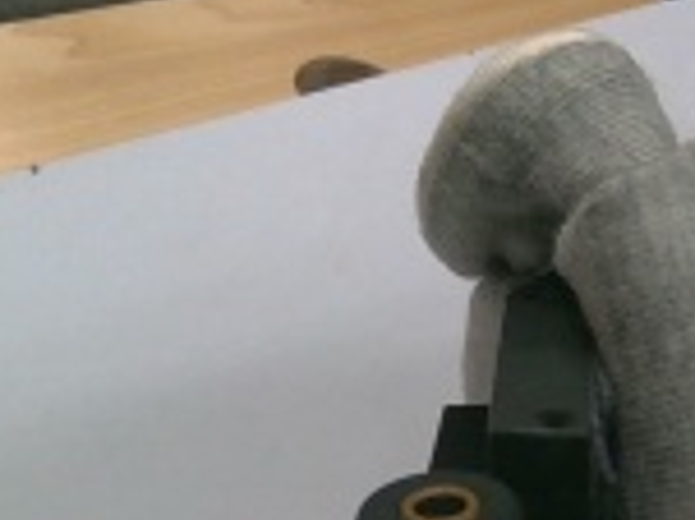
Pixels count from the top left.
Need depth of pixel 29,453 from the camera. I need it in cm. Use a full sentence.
Pixel 29,453 has a depth from the camera of 27.4 cm.
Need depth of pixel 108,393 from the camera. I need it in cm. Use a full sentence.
Pixel 108,393 has a depth from the camera of 29.2 cm.
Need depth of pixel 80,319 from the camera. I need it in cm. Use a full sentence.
Pixel 80,319 has a depth from the camera of 30.9 cm.
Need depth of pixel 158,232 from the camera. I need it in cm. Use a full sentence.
Pixel 158,232 has a depth from the camera of 34.1 cm.
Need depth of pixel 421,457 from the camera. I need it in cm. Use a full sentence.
Pixel 421,457 has a depth from the camera of 29.2 cm.
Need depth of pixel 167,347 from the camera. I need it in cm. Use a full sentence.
Pixel 167,347 has a depth from the camera of 30.7 cm.
